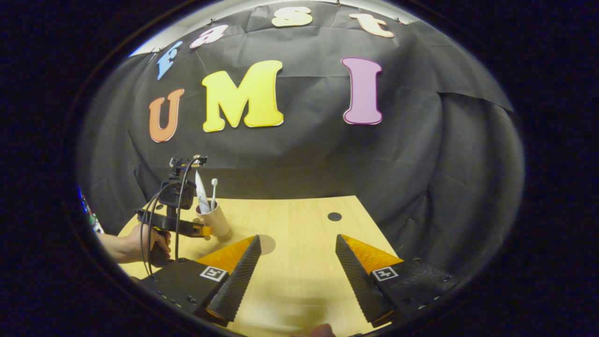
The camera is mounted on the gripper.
deeper object, point x=209, y=260 vs point x=384, y=97 - point x=384, y=97
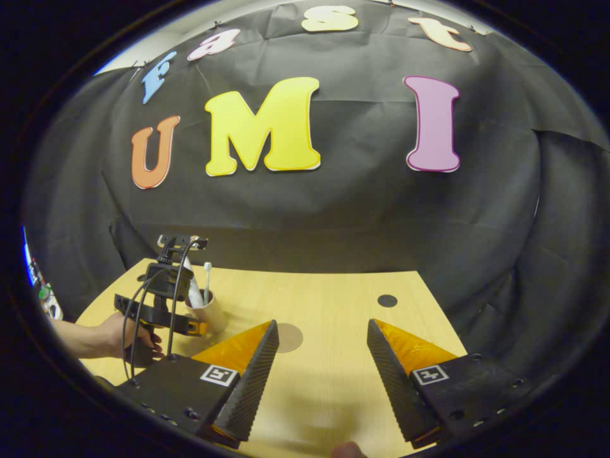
deeper object, the cup located at x=211, y=313 vs point x=260, y=97 - point x=260, y=97
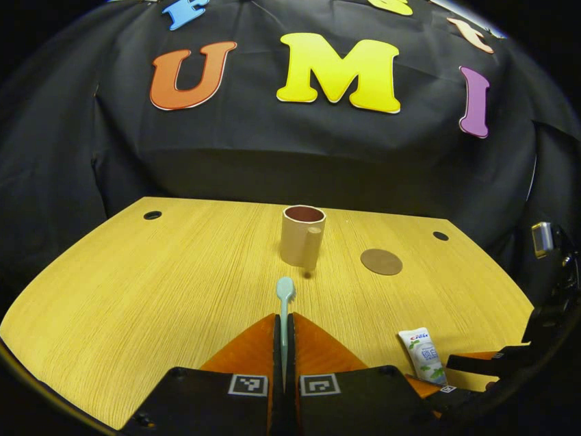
deeper object, the toothbrush located at x=284, y=298 vs point x=253, y=307 - point x=253, y=307
